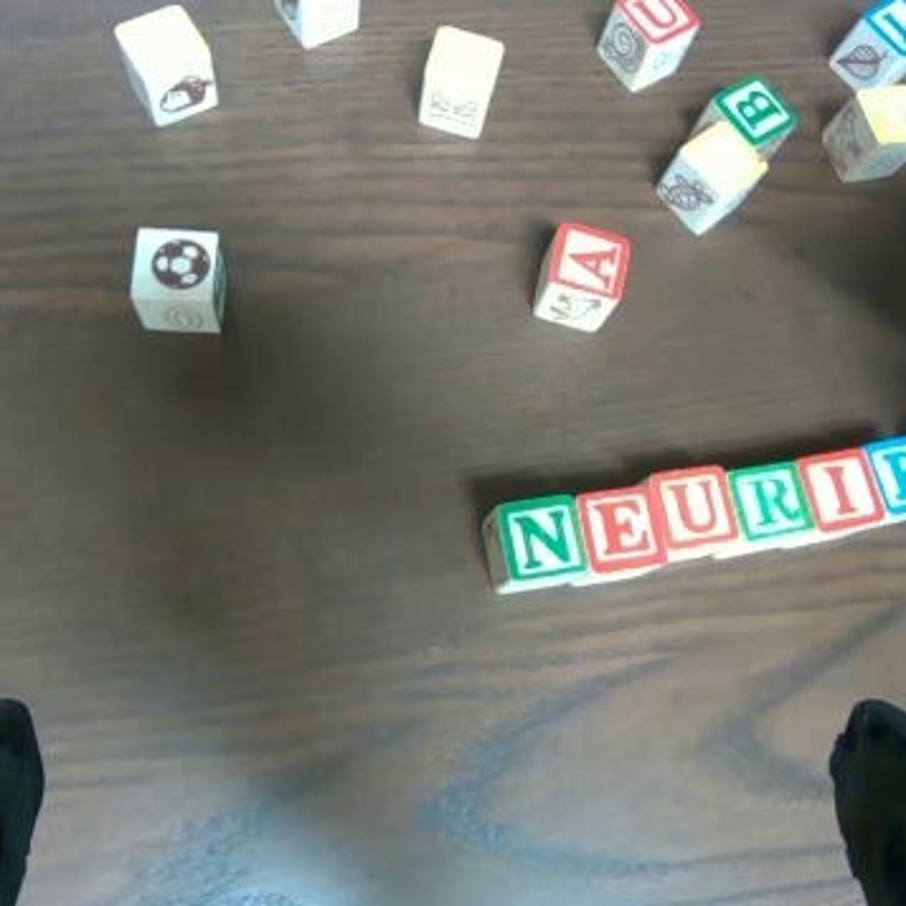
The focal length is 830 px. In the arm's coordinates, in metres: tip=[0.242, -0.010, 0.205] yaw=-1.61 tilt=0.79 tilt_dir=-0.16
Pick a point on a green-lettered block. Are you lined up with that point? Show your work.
Green-lettered block: pixel (534, 531)
Where the gripper would land if it went straight down: (352, 742)
Gap right in the image ≈ 0.061 m
Gap up in the image ≈ 0.071 m
Image right, in the arm's axes = (cos(yaw), sin(yaw)) = (cos(-1.61), sin(-1.61)) = (-0.039, -0.999)
Image up, in the arm's axes = (-sin(yaw), cos(yaw)) = (0.999, -0.039)
Move = gap right × image right + gap up × image up = 0.061 × (-0.039, -0.999) + 0.071 × (0.999, -0.039) = (0.069, -0.064) m
Goal = tip + move = (0.242, -0.010) + (0.069, -0.064) = (0.311, -0.074) m
Length of the move = √(0.069² + (-0.064)²) = 0.094 m
Lined up (within 0.02 m)? 0.094 ≥ 0.02, so no
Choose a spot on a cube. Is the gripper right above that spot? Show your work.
Cube: pixel (635, 54)
Where the gripper would land if it went straight down: (352, 742)
Gap right in the image ≈ 0.119 m
Gap up in the image ≈ 0.301 m
Image right, in the arm's axes = (cos(yaw), sin(yaw)) = (cos(-1.61), sin(-1.61)) = (-0.039, -0.999)
Image up, in the arm's axes = (-sin(yaw), cos(yaw)) = (0.999, -0.039)
Move = gap right × image right + gap up × image up = 0.119 × (-0.039, -0.999) + 0.301 × (0.999, -0.039) = (0.296, -0.131) m
Goal = tip + move = (0.242, -0.010) + (0.296, -0.131) = (0.538, -0.141) m
Length of the move = √(0.296² + (-0.131)²) = 0.324 m
Lined up (within 0.02 m)? 0.324 ≥ 0.02, so no
